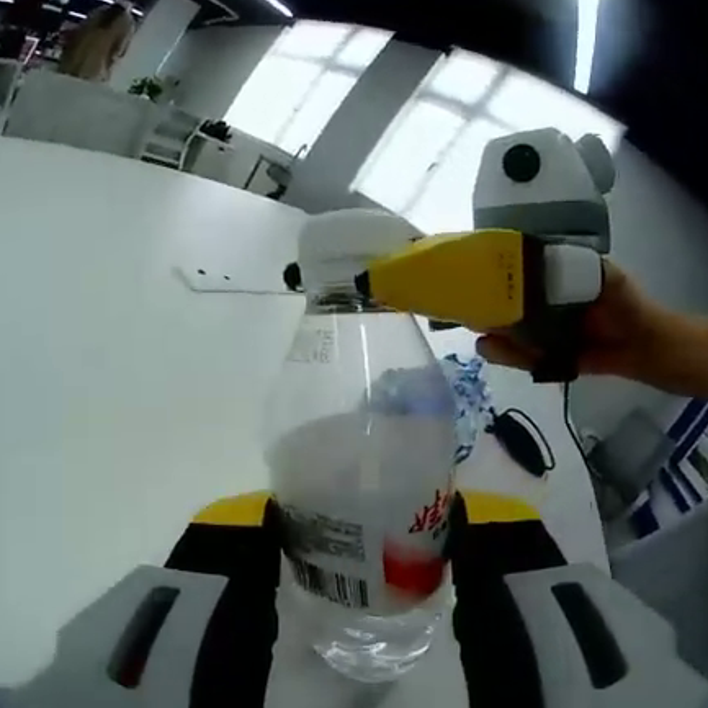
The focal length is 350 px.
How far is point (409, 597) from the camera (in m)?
0.089
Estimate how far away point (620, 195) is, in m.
1.880
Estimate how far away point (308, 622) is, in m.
0.122
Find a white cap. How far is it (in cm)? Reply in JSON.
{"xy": [340, 242], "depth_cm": 9.0}
